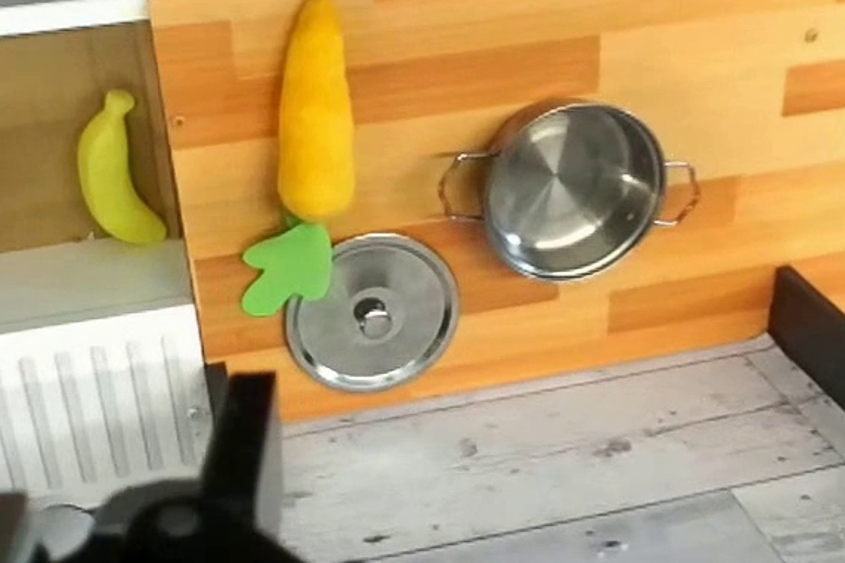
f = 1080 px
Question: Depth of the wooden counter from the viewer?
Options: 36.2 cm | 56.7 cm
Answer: 56.7 cm

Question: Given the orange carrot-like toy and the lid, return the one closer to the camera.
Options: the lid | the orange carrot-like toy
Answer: the orange carrot-like toy

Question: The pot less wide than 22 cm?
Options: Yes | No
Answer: Yes

